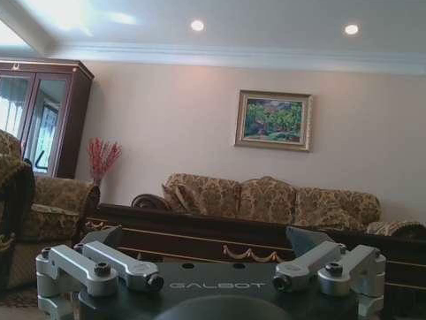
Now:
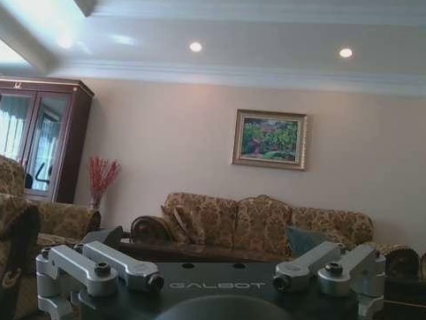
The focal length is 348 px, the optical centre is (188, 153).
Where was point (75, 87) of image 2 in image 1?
[75, 68]
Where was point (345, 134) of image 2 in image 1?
[350, 114]
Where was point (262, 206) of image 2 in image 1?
[265, 187]
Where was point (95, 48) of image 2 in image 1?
[94, 28]
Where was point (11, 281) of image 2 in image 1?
[4, 245]
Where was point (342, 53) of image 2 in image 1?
[348, 30]
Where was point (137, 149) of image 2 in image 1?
[138, 132]
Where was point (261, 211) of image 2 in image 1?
[264, 192]
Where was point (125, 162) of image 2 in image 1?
[125, 145]
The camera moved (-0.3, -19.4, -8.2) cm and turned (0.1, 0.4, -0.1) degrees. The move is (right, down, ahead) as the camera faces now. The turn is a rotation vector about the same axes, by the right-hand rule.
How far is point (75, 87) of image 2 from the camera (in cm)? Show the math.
In image 1: (75, 68)
Lens distortion: small
Without the rotation = (75, 68) rotated by (-0.1, -0.4, 0.1) degrees = (73, 68)
Parallax in y = 68 - 87 = -19 px
Pixels from centre = 68 - 153 = -85 px
Depth = (focal length · move down - pixels from centre · move ahead) / parallax = (348 · (-19.4) - (-85) · (-8.2)) / (-19) = (-6751.2 - 697) / (-19) = -7448.2 / (-19) = 392.0 cm
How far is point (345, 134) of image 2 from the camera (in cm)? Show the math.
In image 1: (350, 114)
Lens distortion: small
Without the rotation = (350, 114) rotated by (-0.1, -0.4, 0.1) degrees = (347, 115)
Parallax in y = 115 - 134 = -19 px
Pixels from centre = 115 - 153 = -38 px
Depth = (focal length · move down - pixels from centre · move ahead) / parallax = (348 · (-19.4) - (-38) · (-8.2)) / (-19) = (-6751.2 - 311.6) / (-19) = -7062.8 / (-19) = 371.7 cm
